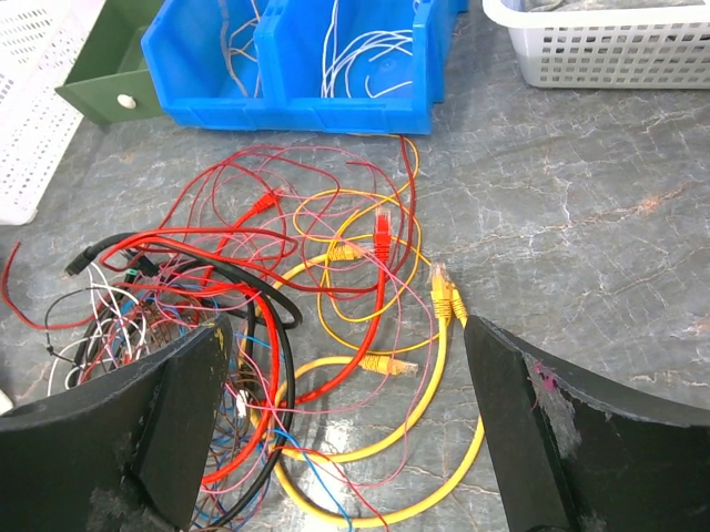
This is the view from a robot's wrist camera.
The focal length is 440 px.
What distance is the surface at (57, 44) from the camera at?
~0.546 m
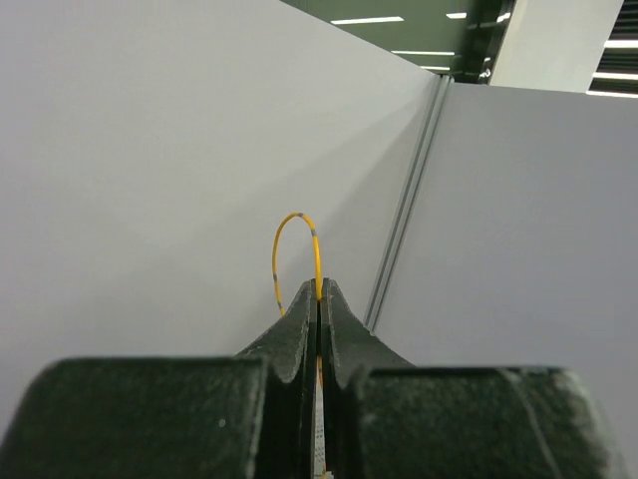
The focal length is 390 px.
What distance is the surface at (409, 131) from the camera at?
~0.905 m
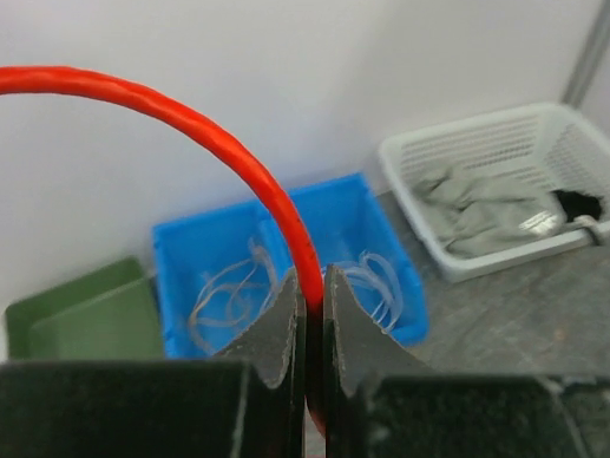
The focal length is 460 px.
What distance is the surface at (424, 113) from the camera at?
~0.731 m
